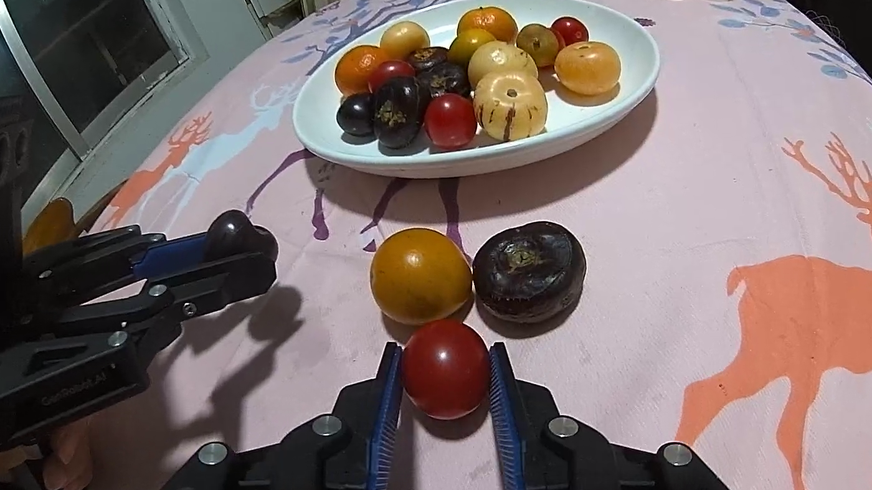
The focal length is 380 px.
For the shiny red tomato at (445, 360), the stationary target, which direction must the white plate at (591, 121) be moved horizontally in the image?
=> left
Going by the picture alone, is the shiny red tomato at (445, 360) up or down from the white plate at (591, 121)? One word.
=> down
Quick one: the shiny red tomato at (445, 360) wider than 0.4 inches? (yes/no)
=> yes
